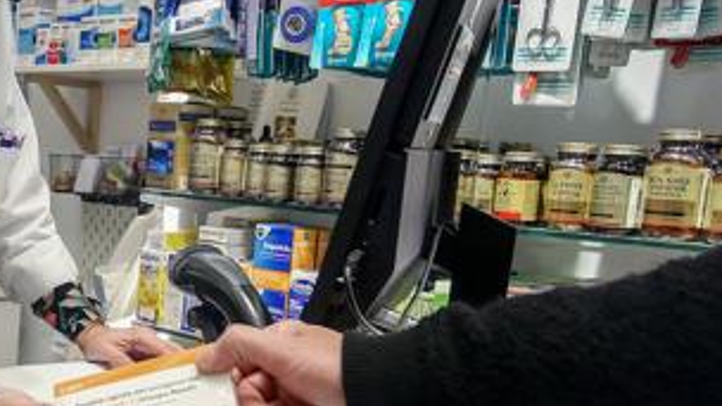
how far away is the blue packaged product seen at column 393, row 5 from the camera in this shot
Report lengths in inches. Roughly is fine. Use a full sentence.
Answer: The distance from the camera to the blue packaged product seen at column 393, row 5 is 55 inches.
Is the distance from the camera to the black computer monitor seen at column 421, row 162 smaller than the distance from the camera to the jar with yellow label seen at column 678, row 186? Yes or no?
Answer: yes
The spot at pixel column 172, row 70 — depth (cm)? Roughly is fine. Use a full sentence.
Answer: The spot at pixel column 172, row 70 is at a depth of 177 centimeters.
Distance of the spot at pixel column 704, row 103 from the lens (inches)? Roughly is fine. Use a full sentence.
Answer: The spot at pixel column 704, row 103 appears at a camera distance of 53 inches.
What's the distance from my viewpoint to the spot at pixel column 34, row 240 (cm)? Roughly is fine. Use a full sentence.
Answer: The camera sees the spot at pixel column 34, row 240 at a depth of 125 centimeters.
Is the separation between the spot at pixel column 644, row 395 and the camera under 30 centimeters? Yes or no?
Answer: no
